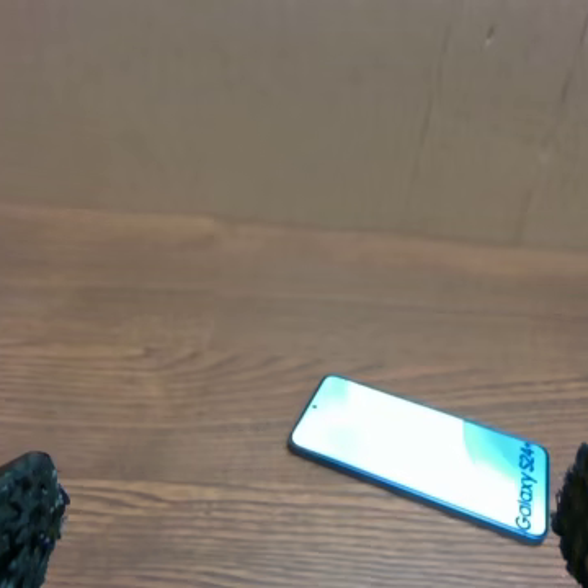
camera depth of the phone: 13.1 in.
the phone size along longest axis: 6.2 in.
